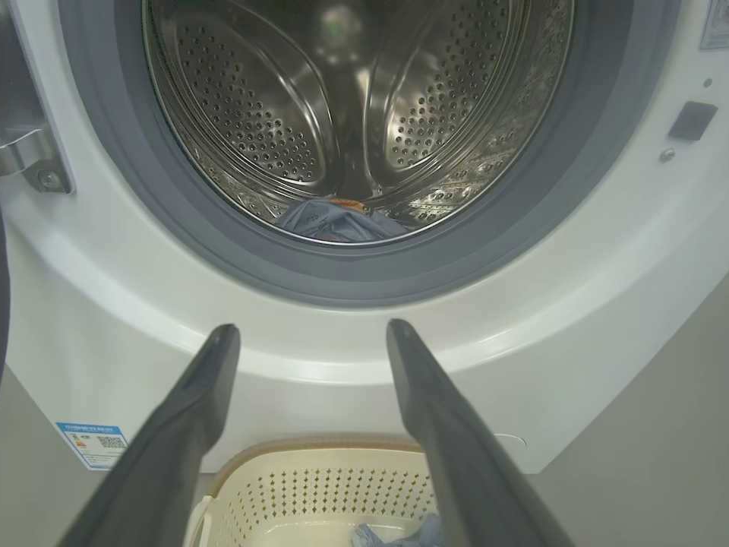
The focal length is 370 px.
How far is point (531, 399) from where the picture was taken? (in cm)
It's about 37.1 cm away.
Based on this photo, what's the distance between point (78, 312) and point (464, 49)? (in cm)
They're about 52.6 cm apart.
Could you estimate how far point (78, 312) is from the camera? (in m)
Approximately 0.245 m.
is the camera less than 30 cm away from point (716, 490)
nope
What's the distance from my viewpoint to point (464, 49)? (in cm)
I'd estimate 48.6 cm.
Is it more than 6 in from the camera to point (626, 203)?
yep
